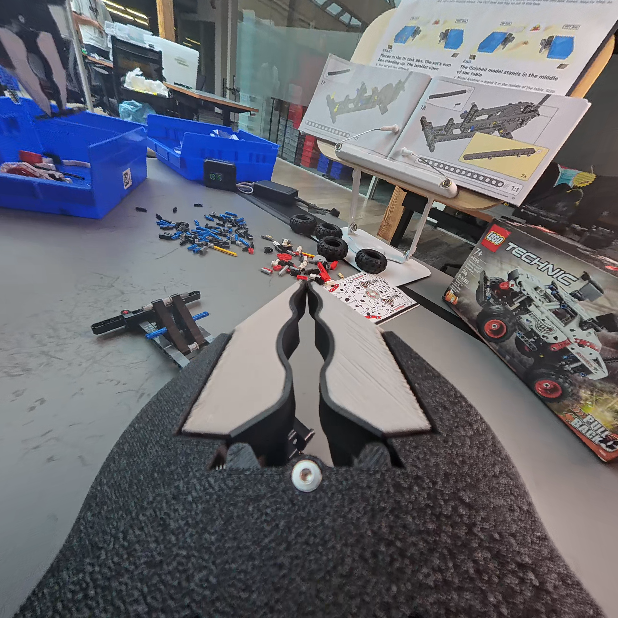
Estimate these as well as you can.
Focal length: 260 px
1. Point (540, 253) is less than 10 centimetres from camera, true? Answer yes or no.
no
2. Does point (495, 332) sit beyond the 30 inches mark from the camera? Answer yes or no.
no
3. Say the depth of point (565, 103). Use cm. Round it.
Estimated at 30 centimetres.
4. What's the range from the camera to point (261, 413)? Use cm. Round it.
Looks like 7 centimetres.
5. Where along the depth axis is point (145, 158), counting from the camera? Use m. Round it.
Looks like 0.56 metres.
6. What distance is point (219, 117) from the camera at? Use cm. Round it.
457 centimetres.
